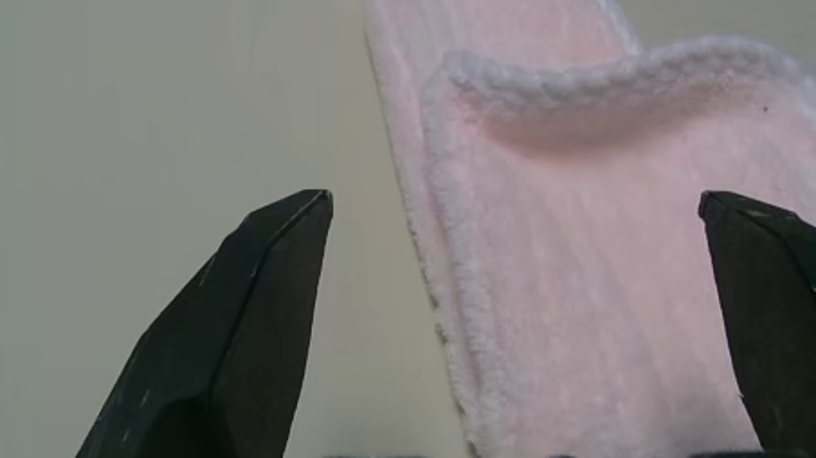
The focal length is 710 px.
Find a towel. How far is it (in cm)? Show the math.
Pixel: (559, 145)
Opposite edges: (398, 175), (798, 66)
Size in pixels = sqrt((798 - 398)^2 + (175 - 66)^2) = 415 px
Actual size ≈ 12.4 cm
Distance from the camera = focal length * actual size / size in pixels = 710 * 12.4 / 415 = 21.2 cm
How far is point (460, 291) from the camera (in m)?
0.19
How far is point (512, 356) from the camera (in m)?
0.18
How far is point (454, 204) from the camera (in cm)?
19.6
